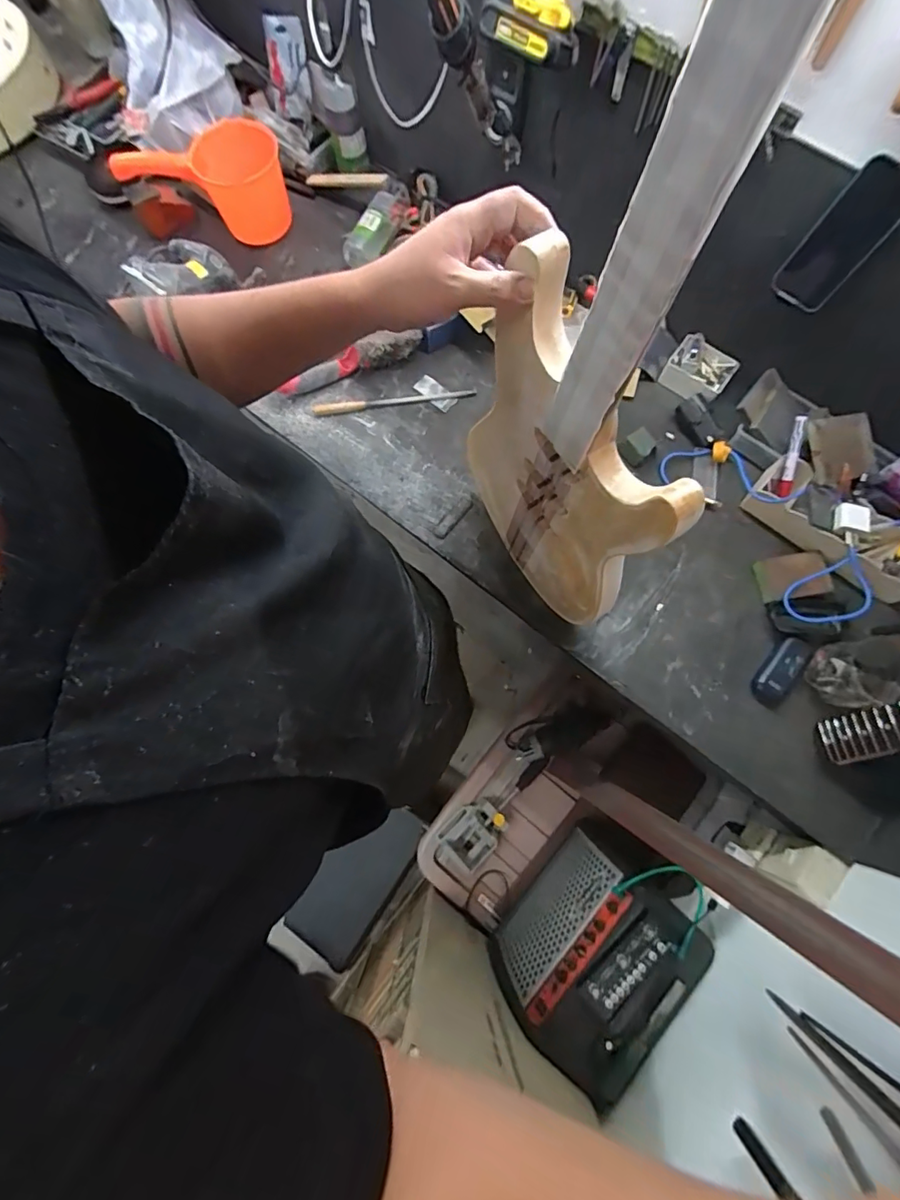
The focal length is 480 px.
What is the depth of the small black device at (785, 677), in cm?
74.6
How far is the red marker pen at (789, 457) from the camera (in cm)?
76.8
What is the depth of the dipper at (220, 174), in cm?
94.5
